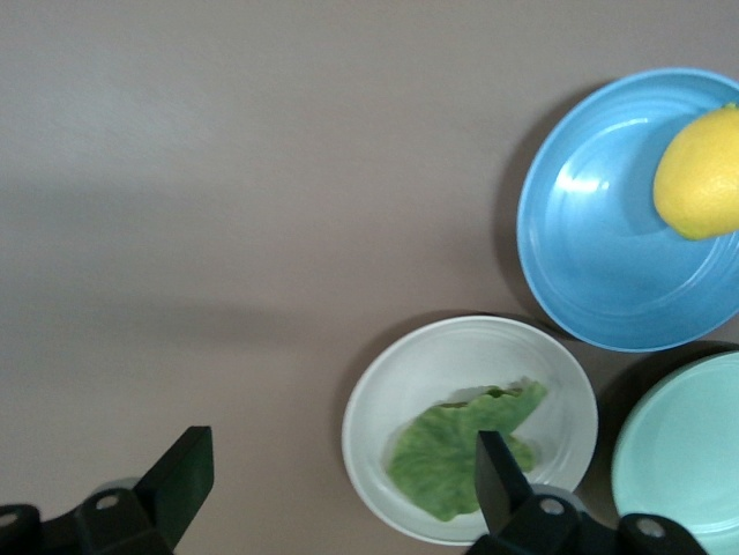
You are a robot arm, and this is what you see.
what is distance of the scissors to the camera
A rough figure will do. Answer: not visible
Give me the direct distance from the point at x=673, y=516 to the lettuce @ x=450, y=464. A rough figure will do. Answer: 20 cm
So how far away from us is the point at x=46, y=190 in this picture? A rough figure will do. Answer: 32 cm
